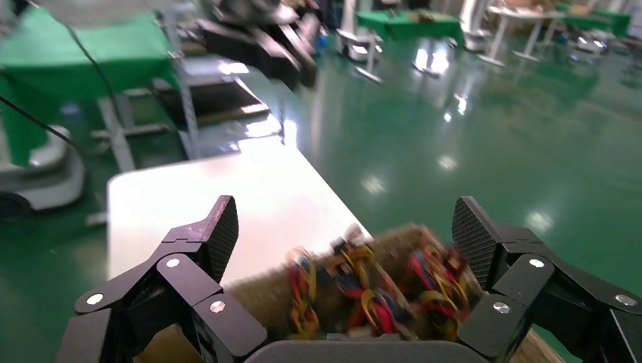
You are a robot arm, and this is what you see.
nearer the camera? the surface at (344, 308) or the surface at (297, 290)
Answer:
The surface at (297, 290)
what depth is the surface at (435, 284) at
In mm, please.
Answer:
358 mm
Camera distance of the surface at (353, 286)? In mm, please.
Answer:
379 mm
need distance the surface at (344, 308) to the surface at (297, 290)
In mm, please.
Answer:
106 mm
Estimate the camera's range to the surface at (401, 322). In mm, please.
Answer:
360 mm
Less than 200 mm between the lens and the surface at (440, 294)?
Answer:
No
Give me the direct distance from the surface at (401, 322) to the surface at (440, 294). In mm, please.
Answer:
52 mm
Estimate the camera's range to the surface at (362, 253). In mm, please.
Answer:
389 mm
